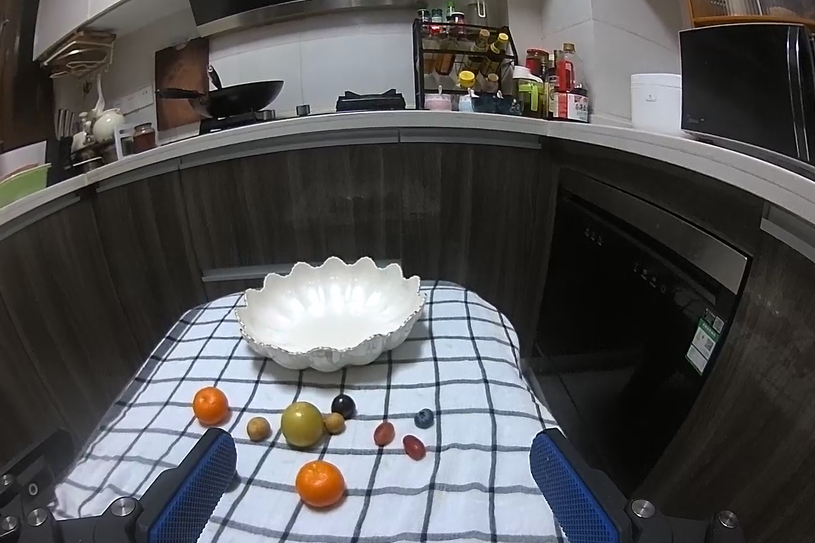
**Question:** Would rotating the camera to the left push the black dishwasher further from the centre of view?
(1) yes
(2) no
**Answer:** 1

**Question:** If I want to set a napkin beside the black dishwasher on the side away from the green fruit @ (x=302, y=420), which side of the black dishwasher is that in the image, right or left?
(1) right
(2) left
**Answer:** 1

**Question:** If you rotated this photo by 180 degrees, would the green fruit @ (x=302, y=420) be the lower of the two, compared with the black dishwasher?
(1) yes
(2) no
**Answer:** 2

